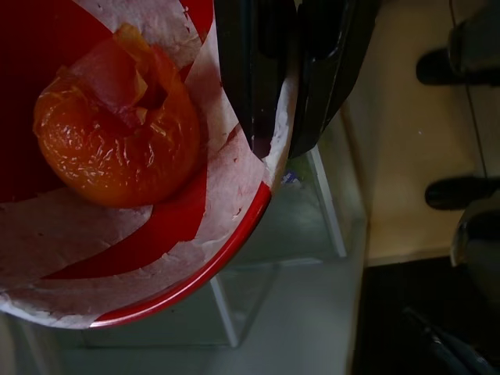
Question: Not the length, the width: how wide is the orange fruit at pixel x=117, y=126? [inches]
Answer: Approximately 2.4 inches.

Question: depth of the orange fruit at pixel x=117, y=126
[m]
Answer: Estimated at 0.120 meters.

